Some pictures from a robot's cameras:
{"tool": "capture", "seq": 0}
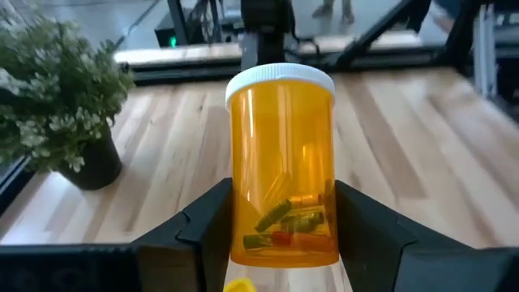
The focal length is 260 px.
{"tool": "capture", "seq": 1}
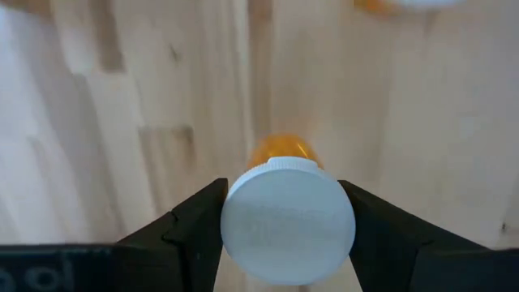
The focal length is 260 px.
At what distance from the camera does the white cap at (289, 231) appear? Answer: 83 mm
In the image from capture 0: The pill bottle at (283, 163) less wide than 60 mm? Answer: yes
